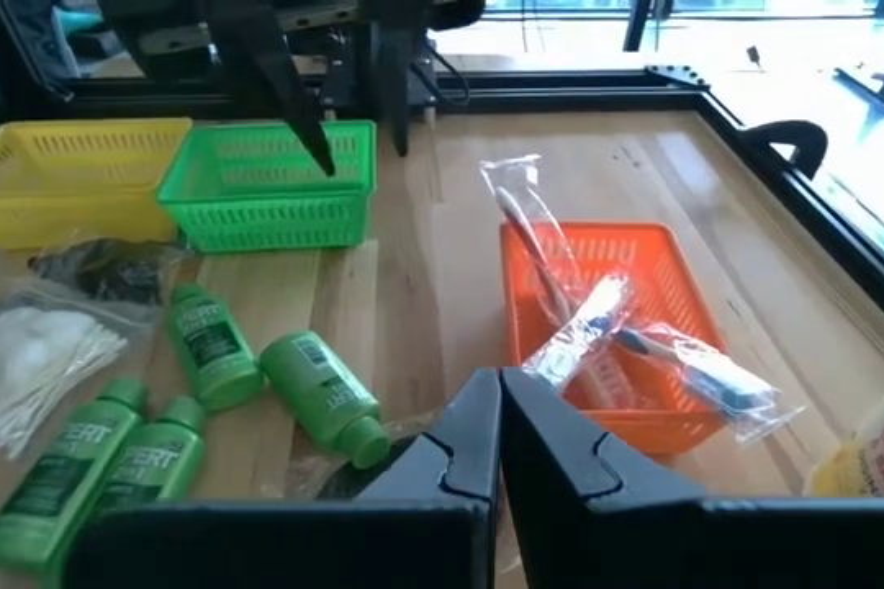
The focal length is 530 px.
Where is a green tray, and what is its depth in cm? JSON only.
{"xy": [249, 197], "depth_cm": 36.4}
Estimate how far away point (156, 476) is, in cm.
25.0
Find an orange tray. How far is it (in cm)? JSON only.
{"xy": [634, 247], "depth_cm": 35.3}
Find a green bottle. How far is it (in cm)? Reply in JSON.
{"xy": [35, 524], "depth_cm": 23.0}
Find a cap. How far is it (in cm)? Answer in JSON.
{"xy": [362, 439], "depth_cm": 26.5}
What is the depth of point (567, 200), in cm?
46.9
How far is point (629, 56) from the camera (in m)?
0.683
